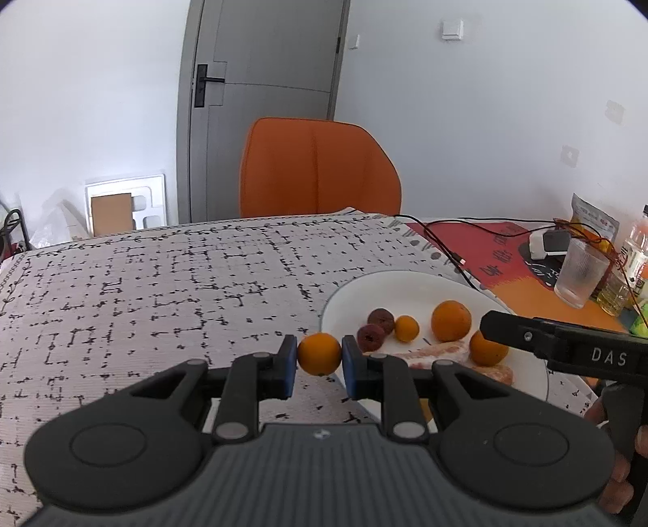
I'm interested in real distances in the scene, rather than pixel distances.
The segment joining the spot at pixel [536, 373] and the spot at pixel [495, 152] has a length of 825 millimetres.
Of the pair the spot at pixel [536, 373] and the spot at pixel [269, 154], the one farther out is the spot at pixel [269, 154].
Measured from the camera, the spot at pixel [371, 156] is 802 millimetres away.
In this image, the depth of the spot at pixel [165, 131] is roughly 1266 millimetres.
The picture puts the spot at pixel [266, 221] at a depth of 464 millimetres.
